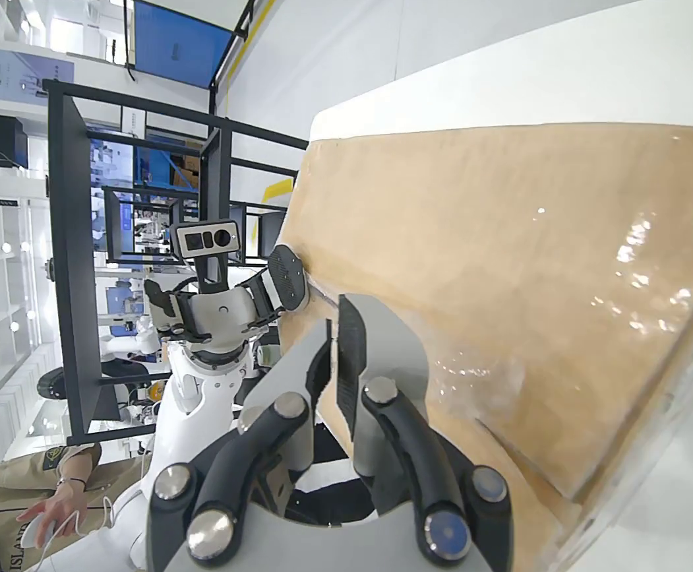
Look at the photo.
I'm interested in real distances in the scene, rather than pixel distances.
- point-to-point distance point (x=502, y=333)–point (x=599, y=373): 4cm.
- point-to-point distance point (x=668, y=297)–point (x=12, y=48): 423cm.
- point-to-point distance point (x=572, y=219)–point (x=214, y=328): 28cm.
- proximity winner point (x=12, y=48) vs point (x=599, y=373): Point (x=599, y=373).
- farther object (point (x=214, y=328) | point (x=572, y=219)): Point (x=214, y=328).
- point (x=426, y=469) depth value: 7cm.
